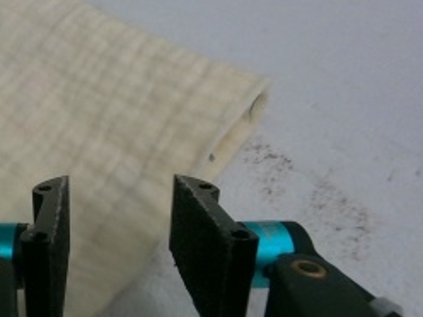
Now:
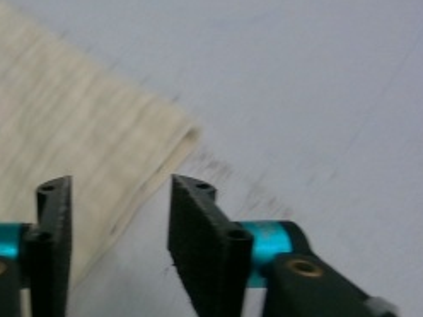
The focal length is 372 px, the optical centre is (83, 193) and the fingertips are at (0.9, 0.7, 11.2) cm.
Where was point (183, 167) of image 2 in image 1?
[237, 157]
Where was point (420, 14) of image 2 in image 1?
out of view
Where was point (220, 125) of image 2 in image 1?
[280, 110]
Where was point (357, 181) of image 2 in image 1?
out of view
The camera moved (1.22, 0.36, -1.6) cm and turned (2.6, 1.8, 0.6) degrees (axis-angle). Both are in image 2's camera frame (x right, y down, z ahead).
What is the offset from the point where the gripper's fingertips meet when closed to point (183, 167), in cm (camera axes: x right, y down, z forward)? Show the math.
Same point in image 1: (237, 157)
Lens distortion: small
Corrected for the turn = (237, 157) rotated by (-2.6, -1.8, -0.6) degrees = (223, 173)
Shift in x = 223 - 183 = 40 px
Pixels from centre = 223 - 83 = 140 px
Depth = (focal length * move right - pixels from centre * move ahead) / shift = (372 * 1.22 - 140 * (-1.6)) / 40 = (453.84 - (-224)) / 40 = 677.84 / 40 = 16.9 cm
Right of the camera = (x - centre x) * depth / focal length = (183 - 83) * 16.9 / 372 = 4.5 cm
Down from the camera = (y - centre y) * depth / focal length = (167 - 193) * 16.9 / 372 = -1.2 cm
From the fingertips = (right, down, depth) - fingertips = (4.5, -1.2, 16.9) - (0.9, 0.7, 11.2) = (3.6, -1.9, 5.7) cm
If I closed now, would that point be between the fingertips? no
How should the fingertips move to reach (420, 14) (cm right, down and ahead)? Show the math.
Same point in image 1: out of view, so can't triangulate
Estimated depth ≈ 20.9 cm
Right of the camera ≈ 19.1 cm
Down from the camera ≈ -10.1 cm
From the fingertips = (right, down, depth) - fingertips = (19.1, -10.1, 20.9) - (0.9, 0.7, 11.2) = (18.2, -10.8, 9.7) cm
If I closed now, would that point be between the fingertips? no
